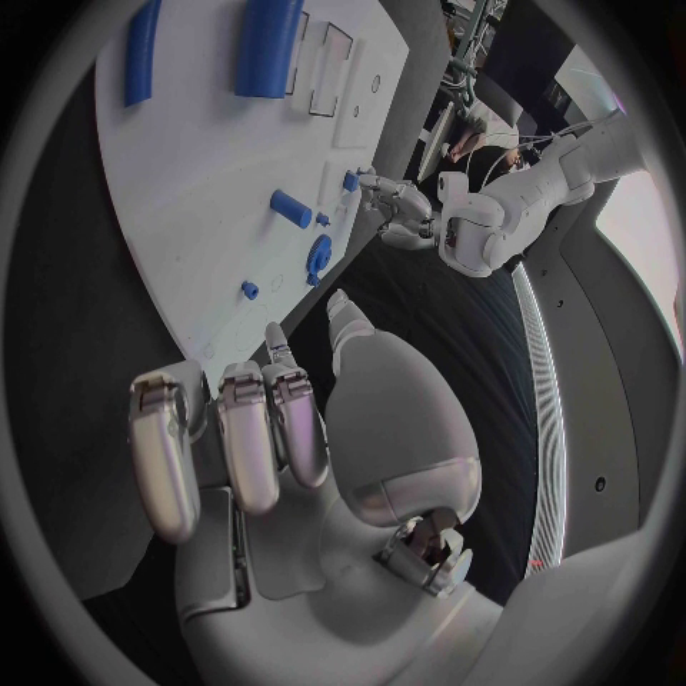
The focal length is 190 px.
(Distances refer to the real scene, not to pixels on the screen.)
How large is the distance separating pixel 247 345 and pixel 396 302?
2.983ft

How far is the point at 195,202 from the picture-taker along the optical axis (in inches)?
3.51

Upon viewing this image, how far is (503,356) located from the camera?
1.227 m

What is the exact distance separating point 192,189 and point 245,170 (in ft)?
0.143

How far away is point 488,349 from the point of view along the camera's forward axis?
1.177 meters

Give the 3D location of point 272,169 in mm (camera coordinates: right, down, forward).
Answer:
(-56, -118, 132)

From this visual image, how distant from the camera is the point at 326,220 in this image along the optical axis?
10.14 inches

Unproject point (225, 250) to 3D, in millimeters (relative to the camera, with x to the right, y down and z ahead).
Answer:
(-90, -59, 132)

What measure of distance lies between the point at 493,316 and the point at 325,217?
1912 mm

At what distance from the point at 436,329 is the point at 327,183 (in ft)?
3.383

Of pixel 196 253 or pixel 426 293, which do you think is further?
pixel 426 293

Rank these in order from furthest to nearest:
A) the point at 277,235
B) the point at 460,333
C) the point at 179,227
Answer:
the point at 460,333 → the point at 277,235 → the point at 179,227

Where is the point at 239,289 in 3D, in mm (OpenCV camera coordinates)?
(-96, -42, 171)

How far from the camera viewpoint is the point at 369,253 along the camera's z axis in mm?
1139

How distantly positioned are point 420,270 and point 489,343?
722 millimetres

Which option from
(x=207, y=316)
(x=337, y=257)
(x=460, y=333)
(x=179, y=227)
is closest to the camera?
(x=179, y=227)

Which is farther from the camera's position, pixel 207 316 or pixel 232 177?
pixel 207 316

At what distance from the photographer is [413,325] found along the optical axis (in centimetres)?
99.8

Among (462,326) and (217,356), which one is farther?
(462,326)

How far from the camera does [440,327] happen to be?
3.520 feet

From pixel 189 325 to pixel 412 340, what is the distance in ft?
3.105

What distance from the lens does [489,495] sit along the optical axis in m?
0.705

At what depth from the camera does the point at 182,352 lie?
0.474 ft
